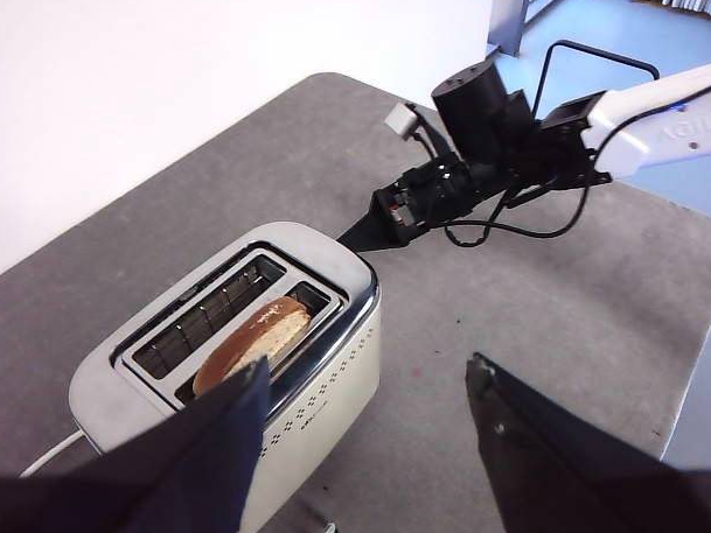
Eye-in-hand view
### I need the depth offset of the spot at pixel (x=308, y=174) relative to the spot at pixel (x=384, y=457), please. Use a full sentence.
Measured from the camera, the spot at pixel (x=308, y=174) sits behind the spot at pixel (x=384, y=457) by 30.5 cm.

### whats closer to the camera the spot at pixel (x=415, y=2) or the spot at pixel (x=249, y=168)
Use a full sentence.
Of the spot at pixel (x=415, y=2) and the spot at pixel (x=249, y=168), the shallower in depth is the spot at pixel (x=249, y=168).

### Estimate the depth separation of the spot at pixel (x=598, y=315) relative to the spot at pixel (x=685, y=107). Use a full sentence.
The front-to-back separation from the spot at pixel (x=685, y=107) back to the spot at pixel (x=598, y=315) is 26.0 cm.

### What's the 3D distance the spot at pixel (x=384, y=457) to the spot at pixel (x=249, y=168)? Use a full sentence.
The direct distance between the spot at pixel (x=384, y=457) and the spot at pixel (x=249, y=168) works out to 51.6 cm.

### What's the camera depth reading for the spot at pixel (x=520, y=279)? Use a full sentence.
From the lens, the spot at pixel (x=520, y=279) is about 69.0 cm away.

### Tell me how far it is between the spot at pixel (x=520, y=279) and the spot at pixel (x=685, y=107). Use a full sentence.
The spot at pixel (x=520, y=279) and the spot at pixel (x=685, y=107) sit about 33.2 cm from each other.

